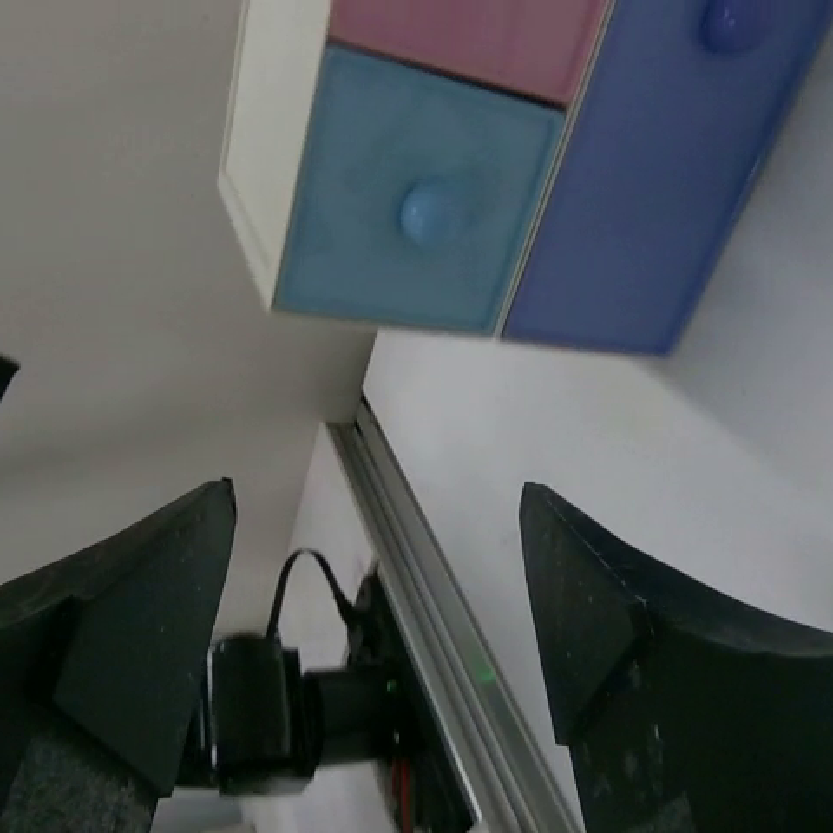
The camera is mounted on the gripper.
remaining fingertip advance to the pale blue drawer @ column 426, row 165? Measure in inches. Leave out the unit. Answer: 4.1
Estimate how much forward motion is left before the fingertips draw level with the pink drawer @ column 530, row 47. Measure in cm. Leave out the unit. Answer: 12.4
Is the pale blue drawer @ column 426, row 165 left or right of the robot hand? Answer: right
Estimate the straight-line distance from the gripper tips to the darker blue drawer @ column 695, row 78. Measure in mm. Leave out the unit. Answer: 174
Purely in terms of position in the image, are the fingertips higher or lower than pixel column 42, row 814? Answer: higher
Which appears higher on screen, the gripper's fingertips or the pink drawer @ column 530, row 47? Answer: the pink drawer @ column 530, row 47
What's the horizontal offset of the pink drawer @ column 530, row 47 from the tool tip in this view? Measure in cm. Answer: right: 4.2
